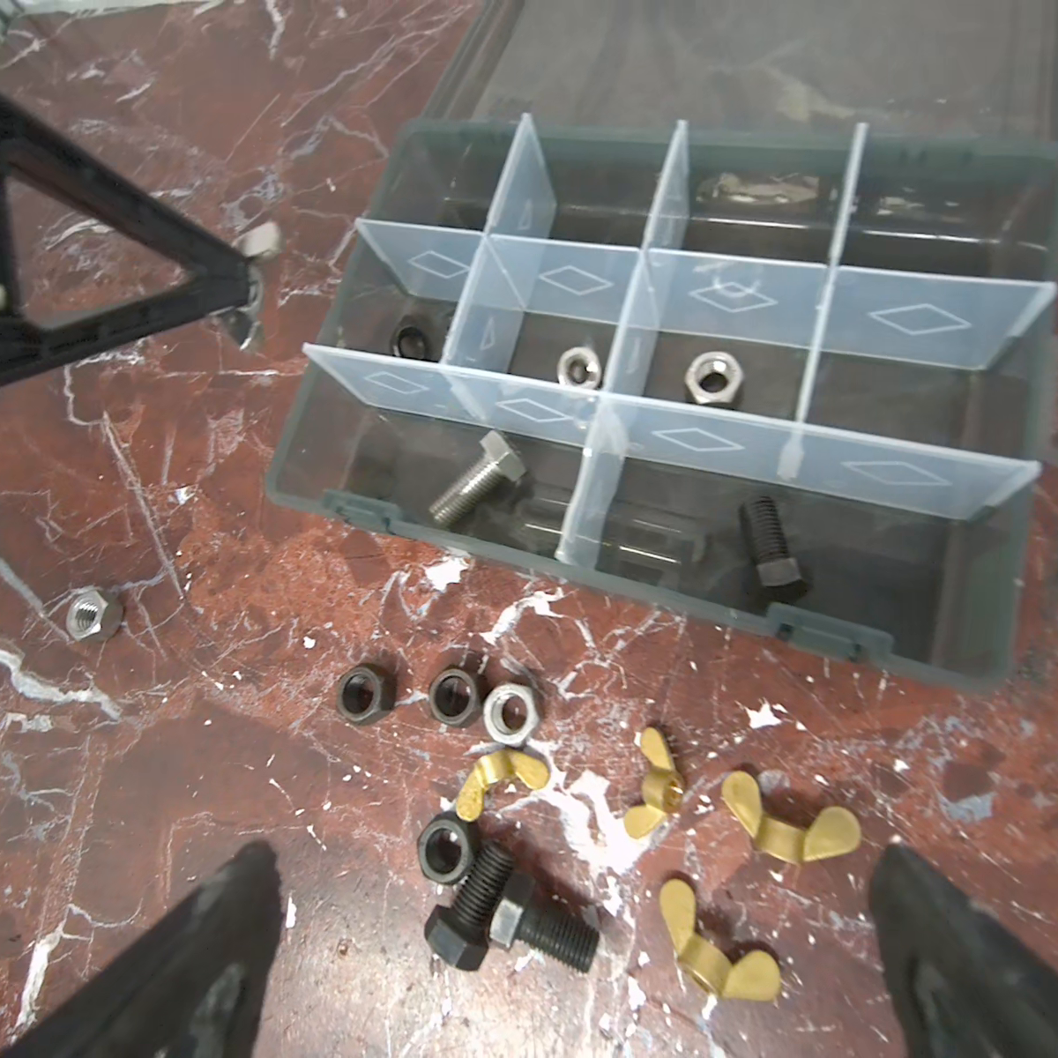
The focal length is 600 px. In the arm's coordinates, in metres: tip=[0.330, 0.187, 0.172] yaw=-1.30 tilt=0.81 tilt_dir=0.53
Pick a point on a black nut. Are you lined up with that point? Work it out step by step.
Black nut: pixel (363, 696)
Going straight down, the gripper lands at: (659, 791)
Offset right in the image ≈ -0.140 m
Offset up in the image ≈ 0.038 m
Image right, in the arm's axes = (cos(yaw), sin(yaw)) = (cos(-1.30), sin(-1.30)) = (0.267, -0.964)
Image up, in the arm's axes = (-sin(yaw), cos(yaw)) = (0.964, 0.267)
Move = offset right × image right + offset up × image up = -0.140 × (0.267, -0.964) + 0.038 × (0.964, 0.267) = (-0.001, 0.145) m
Goal = tip + move = (0.330, 0.187) + (-0.001, 0.145) = (0.329, 0.332) m
Length of the move = √((-0.001)² + 0.145²) = 0.145 m
Lined up (within 0.02 m)? 0.145 ≥ 0.02, so no
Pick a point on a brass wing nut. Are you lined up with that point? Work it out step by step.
Brass wing nut: pixel (828, 839)
Going straight down, the gripper lands at: (659, 791)
Offset right in the image ≈ 0.060 m
Offset up in the image ≈ -0.015 m
Image right, in the arm's axes = (cos(yaw), sin(yaw)) = (cos(-1.30), sin(-1.30)) = (0.267, -0.964)
Image up, in the arm's axes = (-sin(yaw), cos(yaw)) = (0.964, 0.267)
Move = offset right × image right + offset up × image up = 0.060 × (0.267, -0.964) + (-0.015) × (0.964, 0.267) = (0.002, -0.062) m
Goal = tip + move = (0.330, 0.187) + (0.002, -0.062) = (0.332, 0.125) m
Length of the move = √(0.002² + (-0.062)²) = 0.062 m
Lined up (within 0.02 m)? 0.062 ≥ 0.02, so no
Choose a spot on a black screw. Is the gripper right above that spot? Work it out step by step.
Black screw: pixel (763, 526)
Going straight down, the gripper lands at: (659, 791)
Offset right in the image ≈ 0.048 m
Offset up in the image ≈ 0.096 m
Image right, in the arm's axes = (cos(yaw), sin(yaw)) = (cos(-1.30), sin(-1.30)) = (0.267, -0.964)
Image up, in the arm's axes = (-sin(yaw), cos(yaw)) = (0.964, 0.267)
Move = offset right × image right + offset up × image up = 0.048 × (0.267, -0.964) + 0.096 × (0.964, 0.267) = (0.105, -0.021) m
Goal = tip + move = (0.330, 0.187) + (0.105, -0.021) = (0.435, 0.166) m
Length of the move = √(0.105² + (-0.021)²) = 0.107 m
Lined up (within 0.02 m)? 0.107 ≥ 0.02, so no
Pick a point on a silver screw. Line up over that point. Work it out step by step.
Silver screw: pixel (498, 465)
Going straight down, the gripper lands at: (659, 791)
Offset right in the image ≈ -0.067 m
Offset up in the image ≈ 0.133 m
Image right, in the arm's axes = (cos(yaw), sin(yaw)) = (cos(-1.30), sin(-1.30)) = (0.267, -0.964)
Image up, in the arm's axes = (-sin(yaw), cos(yaw)) = (0.964, 0.267)
Move = offset right × image right + offset up × image up = -0.067 × (0.267, -0.964) + 0.133 × (0.964, 0.267) = (0.110, 0.100) m
Goal = tip + move = (0.330, 0.187) + (0.110, 0.100) = (0.440, 0.287) m
Length of the move = √(0.110² + 0.100²) = 0.149 m
Lined up before moving (within 0.02 m)? 0.149 ≥ 0.02, so no
